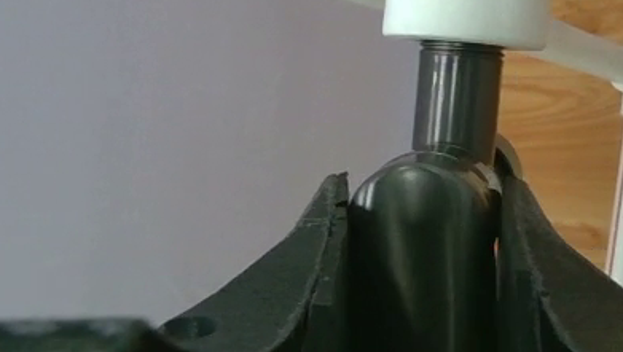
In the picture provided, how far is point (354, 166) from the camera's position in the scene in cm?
60.5

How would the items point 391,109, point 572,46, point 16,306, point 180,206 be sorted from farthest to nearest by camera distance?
point 391,109 > point 180,206 > point 16,306 > point 572,46

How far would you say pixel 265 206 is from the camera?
55.4cm

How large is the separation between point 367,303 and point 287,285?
1.37 inches

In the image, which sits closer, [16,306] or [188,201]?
[16,306]

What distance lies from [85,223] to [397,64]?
302 mm

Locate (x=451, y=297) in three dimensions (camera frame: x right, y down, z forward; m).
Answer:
(0.024, 0.020, 0.117)

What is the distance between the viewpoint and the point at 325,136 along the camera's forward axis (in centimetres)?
58.6

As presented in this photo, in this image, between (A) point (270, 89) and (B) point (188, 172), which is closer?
(B) point (188, 172)

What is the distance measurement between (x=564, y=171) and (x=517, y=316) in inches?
19.38

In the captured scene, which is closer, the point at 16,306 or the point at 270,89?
the point at 16,306

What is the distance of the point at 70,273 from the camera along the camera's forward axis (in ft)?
1.546

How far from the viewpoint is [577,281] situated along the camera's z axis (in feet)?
0.282

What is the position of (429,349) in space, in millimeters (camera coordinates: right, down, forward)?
(20, 29, 117)

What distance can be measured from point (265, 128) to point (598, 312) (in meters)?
0.485

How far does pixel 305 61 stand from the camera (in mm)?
573

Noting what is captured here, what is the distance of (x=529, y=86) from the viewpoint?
579 millimetres

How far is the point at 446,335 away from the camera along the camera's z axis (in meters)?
0.117

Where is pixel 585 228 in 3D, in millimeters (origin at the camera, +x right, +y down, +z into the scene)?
(220, 44, 531)

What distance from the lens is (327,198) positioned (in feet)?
0.412

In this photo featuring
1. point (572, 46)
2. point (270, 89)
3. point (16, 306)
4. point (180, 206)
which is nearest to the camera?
point (572, 46)

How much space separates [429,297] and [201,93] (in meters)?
0.422

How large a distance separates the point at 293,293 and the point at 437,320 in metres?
0.039
